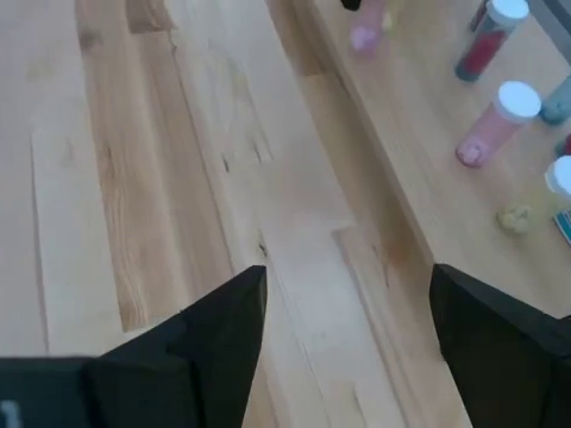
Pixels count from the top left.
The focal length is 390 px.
What's the actual width across the pink medicine bottle at pixel <514, 107>?
Close to 23mm.
Depth to the pink medicine bottle at pixel <514, 107>, please.
I'd estimate 221mm.
